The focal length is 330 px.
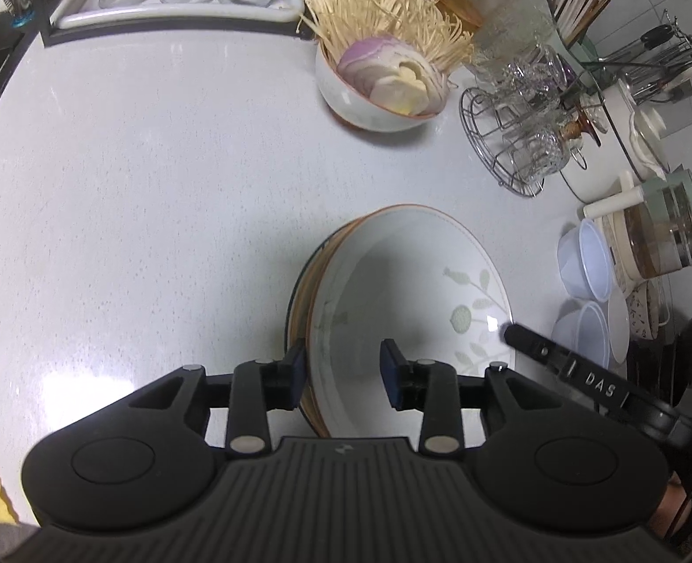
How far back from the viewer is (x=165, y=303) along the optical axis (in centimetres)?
18.8

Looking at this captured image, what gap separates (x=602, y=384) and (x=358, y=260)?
0.166 m

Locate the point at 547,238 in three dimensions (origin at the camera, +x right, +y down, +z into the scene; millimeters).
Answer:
(271, -56, 383)

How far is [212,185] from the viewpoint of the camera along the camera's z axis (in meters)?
0.214

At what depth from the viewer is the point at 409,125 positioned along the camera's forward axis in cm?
23.5

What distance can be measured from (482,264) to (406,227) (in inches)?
2.77

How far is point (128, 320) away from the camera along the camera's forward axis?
0.571 feet

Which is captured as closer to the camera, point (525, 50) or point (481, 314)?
point (481, 314)

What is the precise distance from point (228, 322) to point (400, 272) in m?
0.114

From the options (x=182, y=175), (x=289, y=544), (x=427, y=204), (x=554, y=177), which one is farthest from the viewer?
(x=554, y=177)

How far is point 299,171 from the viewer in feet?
0.805

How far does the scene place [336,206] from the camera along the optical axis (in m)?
0.253

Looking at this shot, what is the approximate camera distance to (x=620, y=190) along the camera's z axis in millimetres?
382

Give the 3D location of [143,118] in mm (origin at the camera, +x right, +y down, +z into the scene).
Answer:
(-156, -123, 196)

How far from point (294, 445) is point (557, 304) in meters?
0.419

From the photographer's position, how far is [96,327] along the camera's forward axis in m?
0.163

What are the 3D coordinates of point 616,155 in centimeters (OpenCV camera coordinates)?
(41.4, -18.8, 34.8)

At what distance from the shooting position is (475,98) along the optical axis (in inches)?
14.25

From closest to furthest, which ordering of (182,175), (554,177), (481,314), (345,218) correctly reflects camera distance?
(182,175) < (481,314) < (345,218) < (554,177)

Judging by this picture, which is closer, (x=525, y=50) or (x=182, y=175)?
(x=182, y=175)

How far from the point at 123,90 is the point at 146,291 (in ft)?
0.562

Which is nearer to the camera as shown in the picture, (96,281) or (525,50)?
(96,281)

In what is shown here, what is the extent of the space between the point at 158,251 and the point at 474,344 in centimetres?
22.7
